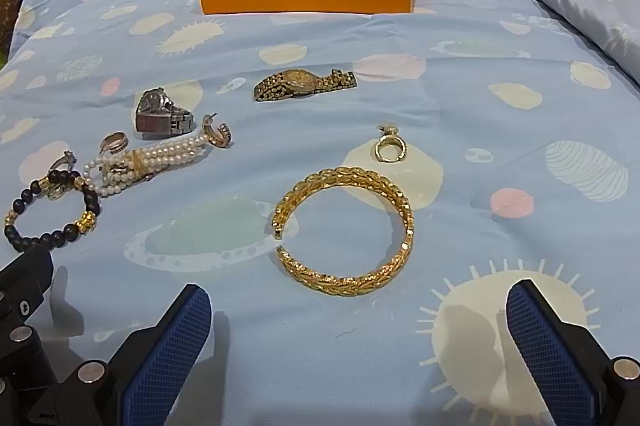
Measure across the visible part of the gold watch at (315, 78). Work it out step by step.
Physical size: about 6.3 cm
Endpoints: (254, 88), (353, 73)
Size in pixels = sqrt((353 - 254)^2 + (88 - 73)^2) = 100 px
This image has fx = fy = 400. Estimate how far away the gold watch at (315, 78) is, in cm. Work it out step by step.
Distance = focal length * physical size / size in pixels = 400 * 6.3 / 100 = 25.2 cm
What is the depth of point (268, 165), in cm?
18.9
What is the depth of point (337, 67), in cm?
25.4
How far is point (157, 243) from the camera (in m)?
0.155
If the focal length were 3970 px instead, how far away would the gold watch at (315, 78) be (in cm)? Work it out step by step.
Distance = focal length * physical size / size in pixels = 3970 * 6.3 / 100 = 250.1 cm
